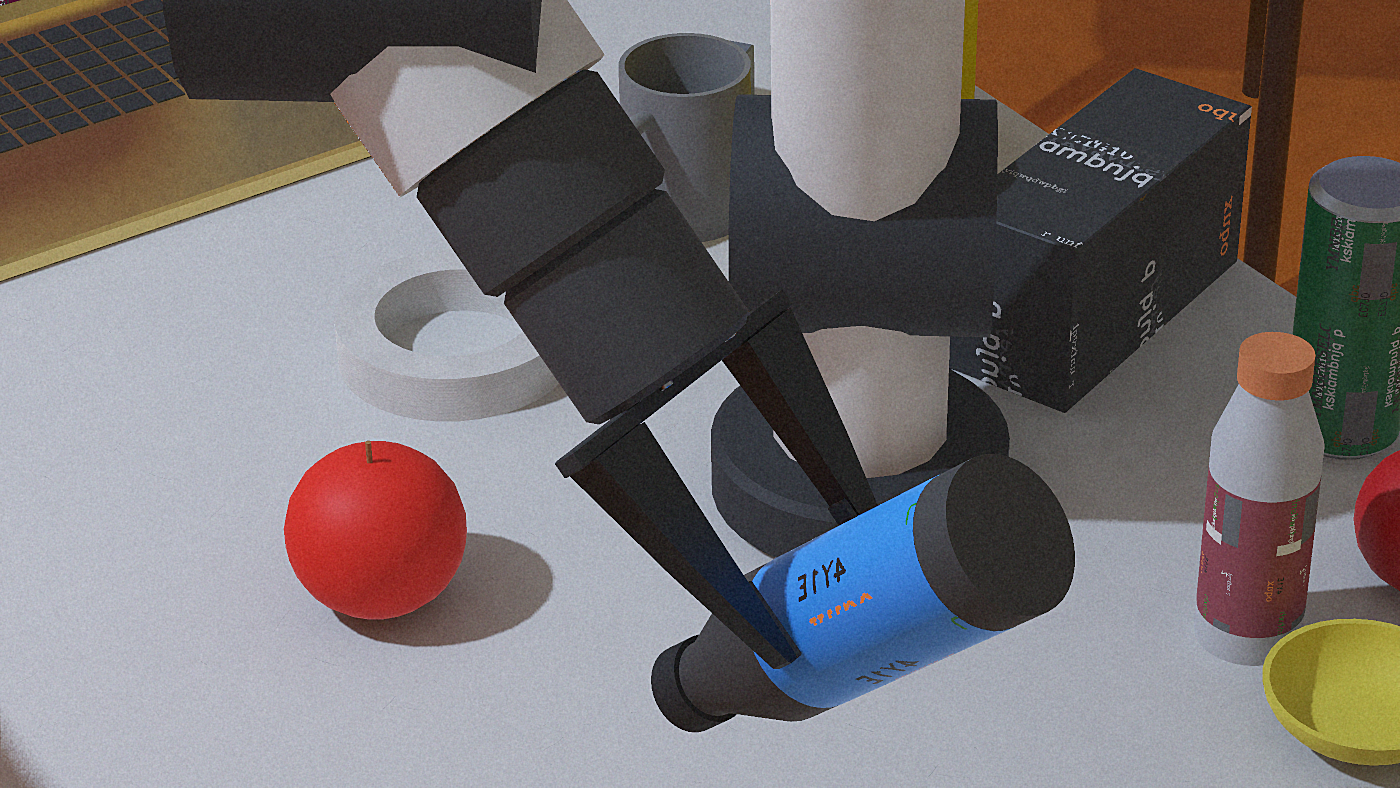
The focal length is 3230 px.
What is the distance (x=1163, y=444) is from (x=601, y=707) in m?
0.31

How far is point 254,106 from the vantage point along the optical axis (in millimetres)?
1734

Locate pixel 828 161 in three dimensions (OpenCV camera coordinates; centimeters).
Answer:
(5.2, -9.4, 130.9)

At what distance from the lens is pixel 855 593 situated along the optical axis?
3.187 ft

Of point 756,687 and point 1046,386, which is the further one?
point 1046,386

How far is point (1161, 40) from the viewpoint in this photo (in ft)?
10.12

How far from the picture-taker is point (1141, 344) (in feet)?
5.09

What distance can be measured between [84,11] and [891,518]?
38.78 inches

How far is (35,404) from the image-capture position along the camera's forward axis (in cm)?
152.5

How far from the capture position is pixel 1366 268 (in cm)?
141.1

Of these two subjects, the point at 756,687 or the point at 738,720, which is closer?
the point at 756,687

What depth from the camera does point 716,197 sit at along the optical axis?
63.97 inches

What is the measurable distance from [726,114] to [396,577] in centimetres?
36.1

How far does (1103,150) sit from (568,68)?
60.1cm

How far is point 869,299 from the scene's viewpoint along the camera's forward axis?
1.34 meters

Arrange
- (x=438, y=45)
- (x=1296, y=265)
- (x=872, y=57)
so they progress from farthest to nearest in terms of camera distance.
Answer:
(x=1296, y=265) > (x=872, y=57) > (x=438, y=45)

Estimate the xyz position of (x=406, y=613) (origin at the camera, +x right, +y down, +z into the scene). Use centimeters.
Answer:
(-12.5, 9.4, 137.8)
